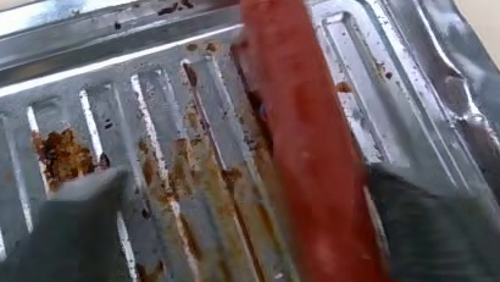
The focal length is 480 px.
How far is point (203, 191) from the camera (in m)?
0.12
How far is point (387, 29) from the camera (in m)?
0.14
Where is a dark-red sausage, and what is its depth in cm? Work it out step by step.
Pixel: (320, 165)
Edges: (285, 197), (367, 175)
Span in pixels = √((367 - 285)² + (197 - 175)²) = 85 px
Real span ≈ 1.8 cm
Distance = focal length × real span / span in pixels = 480 × 1.8 / 85 = 10.2 cm
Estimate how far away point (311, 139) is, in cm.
10.0
